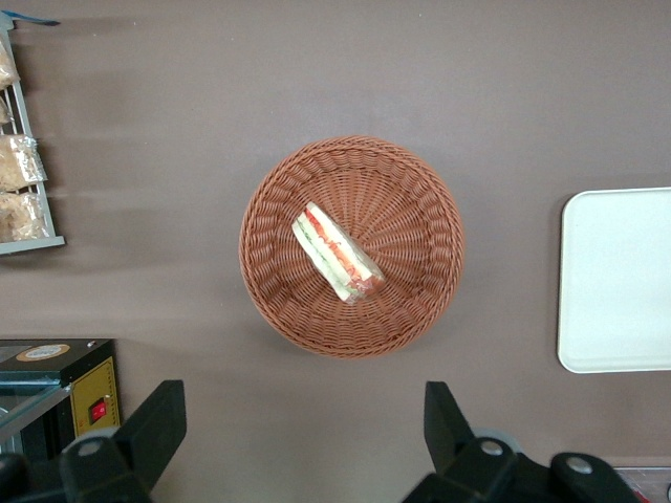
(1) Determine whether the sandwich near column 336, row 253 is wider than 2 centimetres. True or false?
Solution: True
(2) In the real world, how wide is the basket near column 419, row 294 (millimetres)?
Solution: Around 293 millimetres
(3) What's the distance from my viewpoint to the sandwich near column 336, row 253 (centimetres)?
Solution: Around 48.6 centimetres
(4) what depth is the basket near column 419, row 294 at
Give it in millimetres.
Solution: Around 565 millimetres
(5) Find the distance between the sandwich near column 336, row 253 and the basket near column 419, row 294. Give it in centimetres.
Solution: Around 15.2 centimetres
